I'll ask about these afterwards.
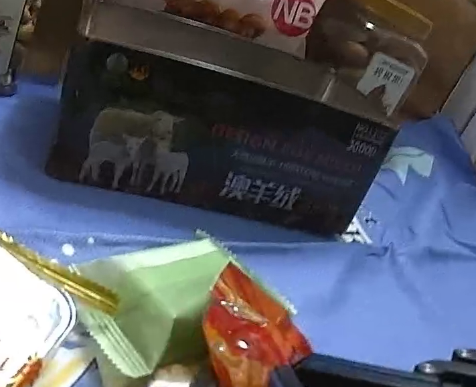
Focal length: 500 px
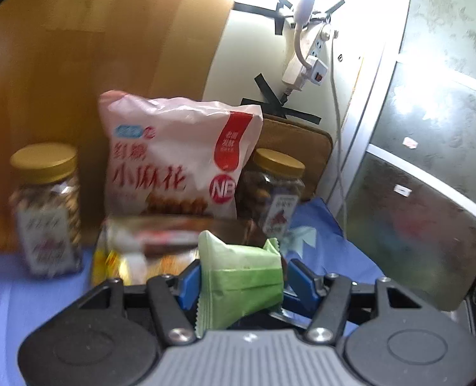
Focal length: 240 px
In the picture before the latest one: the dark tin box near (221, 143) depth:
27.6 cm.
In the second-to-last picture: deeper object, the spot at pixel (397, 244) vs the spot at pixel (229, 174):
The spot at pixel (397, 244).
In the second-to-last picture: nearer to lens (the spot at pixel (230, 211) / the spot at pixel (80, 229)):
The spot at pixel (80, 229).
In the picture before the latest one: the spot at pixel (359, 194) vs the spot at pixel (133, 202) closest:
The spot at pixel (133, 202).
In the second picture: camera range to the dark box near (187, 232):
27.6 cm.
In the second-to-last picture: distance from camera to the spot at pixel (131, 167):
27.1 cm.
